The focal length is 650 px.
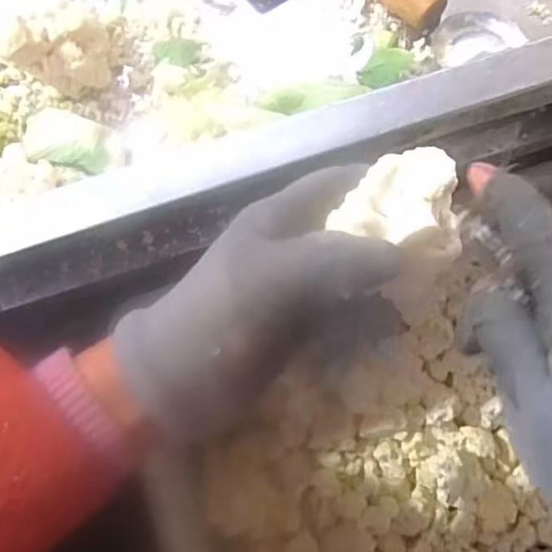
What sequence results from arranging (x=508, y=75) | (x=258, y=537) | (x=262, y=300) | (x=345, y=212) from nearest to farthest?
(x=262, y=300), (x=345, y=212), (x=508, y=75), (x=258, y=537)

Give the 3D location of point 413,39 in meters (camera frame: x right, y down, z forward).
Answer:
(0.098, -0.168, 0.450)

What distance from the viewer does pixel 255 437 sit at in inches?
24.38

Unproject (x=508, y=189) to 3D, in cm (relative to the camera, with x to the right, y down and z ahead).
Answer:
(9.3, -3.5, 25.4)

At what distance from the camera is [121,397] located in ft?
0.873

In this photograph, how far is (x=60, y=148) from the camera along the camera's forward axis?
41.1 cm

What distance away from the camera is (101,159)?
41.5 centimetres

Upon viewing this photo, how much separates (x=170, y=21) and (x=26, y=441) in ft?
1.040

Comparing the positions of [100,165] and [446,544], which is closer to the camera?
[100,165]

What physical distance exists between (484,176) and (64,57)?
276 mm

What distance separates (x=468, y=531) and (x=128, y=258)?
43.0cm

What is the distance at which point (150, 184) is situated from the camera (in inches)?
16.15

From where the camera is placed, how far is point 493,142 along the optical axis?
42.6 cm

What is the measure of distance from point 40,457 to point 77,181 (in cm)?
20.1

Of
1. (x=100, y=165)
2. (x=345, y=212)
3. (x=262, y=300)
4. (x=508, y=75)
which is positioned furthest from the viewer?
(x=100, y=165)

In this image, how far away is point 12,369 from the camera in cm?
27.5

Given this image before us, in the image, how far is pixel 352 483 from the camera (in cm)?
62.7

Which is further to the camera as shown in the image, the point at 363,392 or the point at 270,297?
the point at 363,392

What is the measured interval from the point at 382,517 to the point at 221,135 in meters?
0.388

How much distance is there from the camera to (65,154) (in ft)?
1.347

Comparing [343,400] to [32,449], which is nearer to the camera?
[32,449]

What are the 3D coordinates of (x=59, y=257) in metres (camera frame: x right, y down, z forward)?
(-0.134, -0.012, 0.407)

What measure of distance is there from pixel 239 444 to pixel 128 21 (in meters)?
0.381
